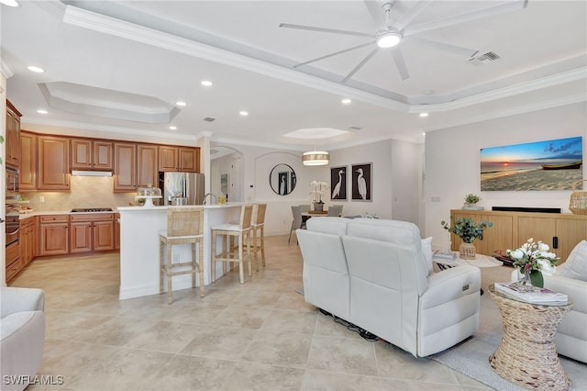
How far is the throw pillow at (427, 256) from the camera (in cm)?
235.9
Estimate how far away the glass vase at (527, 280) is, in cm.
191.0
